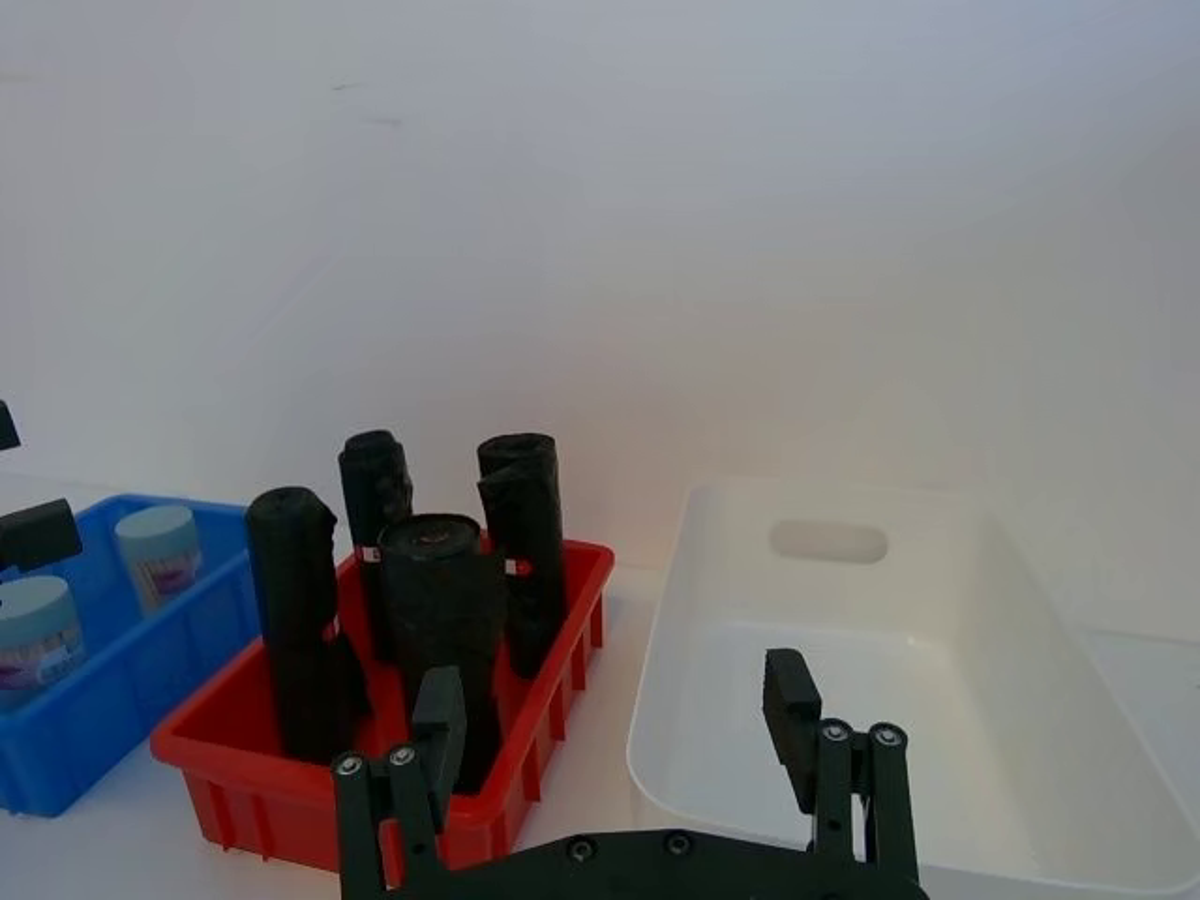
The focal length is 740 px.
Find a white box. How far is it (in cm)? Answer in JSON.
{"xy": [923, 623], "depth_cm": 50.3}
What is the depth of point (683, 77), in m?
0.478
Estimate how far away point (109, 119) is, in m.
0.604
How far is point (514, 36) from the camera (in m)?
0.498
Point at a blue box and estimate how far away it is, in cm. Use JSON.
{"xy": [72, 732], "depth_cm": 39.2}
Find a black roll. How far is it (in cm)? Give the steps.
Location: (319, 689)
Opposite edges: (264, 632), (336, 620)
Size in the image = √((336 − 264)² + (632 − 620)²) = 73 px
Actual size ≈ 3.6 cm
Distance from the camera = focal length × actual size ÷ size in the image = 740 × 3.6 ÷ 73 = 36.5 cm
